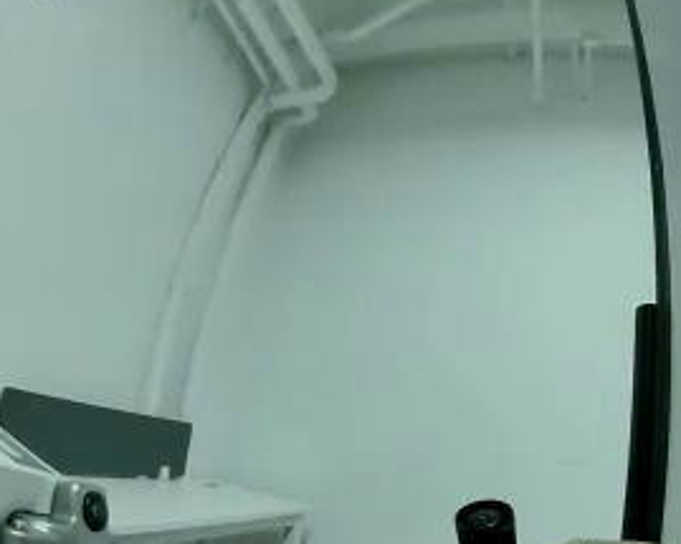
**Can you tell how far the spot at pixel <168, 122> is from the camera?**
Estimated at 194.0 centimetres.

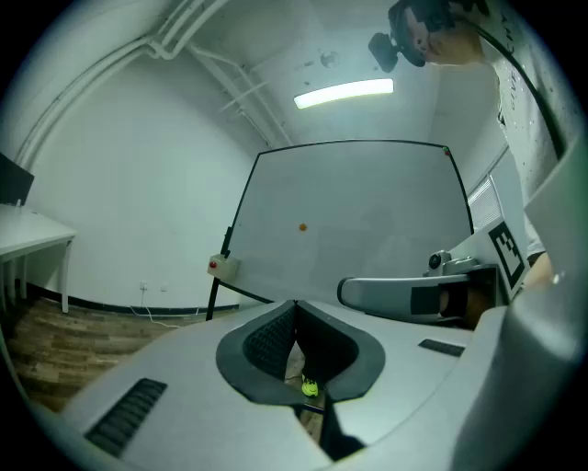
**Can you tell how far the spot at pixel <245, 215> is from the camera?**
Estimated at 79.8 centimetres.

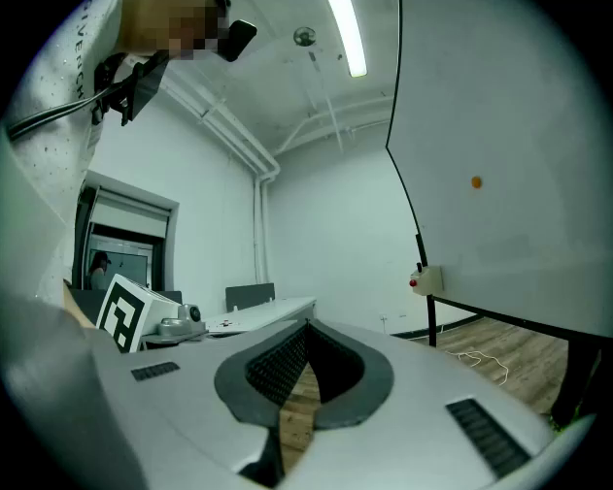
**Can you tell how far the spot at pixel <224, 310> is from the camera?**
Estimated at 148.8 centimetres.

